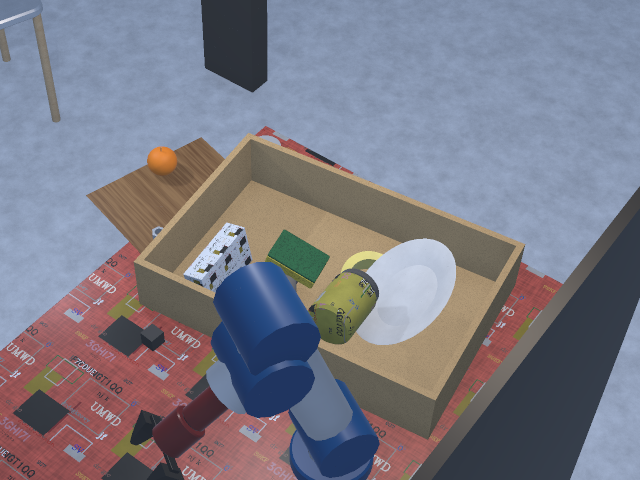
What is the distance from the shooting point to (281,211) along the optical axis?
2275mm

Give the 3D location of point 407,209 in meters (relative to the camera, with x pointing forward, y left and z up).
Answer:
(2.154, -0.169, 0.059)

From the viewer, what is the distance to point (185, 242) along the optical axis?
215.5cm

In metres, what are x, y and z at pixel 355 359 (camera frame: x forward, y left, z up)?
(1.887, -0.060, -0.202)

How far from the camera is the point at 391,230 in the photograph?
2.22 m

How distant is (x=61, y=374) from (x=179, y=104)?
1.94 metres

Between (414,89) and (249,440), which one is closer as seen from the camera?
(249,440)

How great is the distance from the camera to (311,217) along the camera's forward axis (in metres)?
2.27

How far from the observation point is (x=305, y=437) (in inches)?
70.81

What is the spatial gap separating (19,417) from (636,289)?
1107 mm

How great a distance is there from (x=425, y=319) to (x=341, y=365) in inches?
6.46

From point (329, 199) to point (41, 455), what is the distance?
0.76 m

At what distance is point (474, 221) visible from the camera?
3.47 meters

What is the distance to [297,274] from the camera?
6.836ft

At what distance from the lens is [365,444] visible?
5.857 feet

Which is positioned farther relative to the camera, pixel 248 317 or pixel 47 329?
pixel 47 329

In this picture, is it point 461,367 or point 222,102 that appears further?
point 222,102
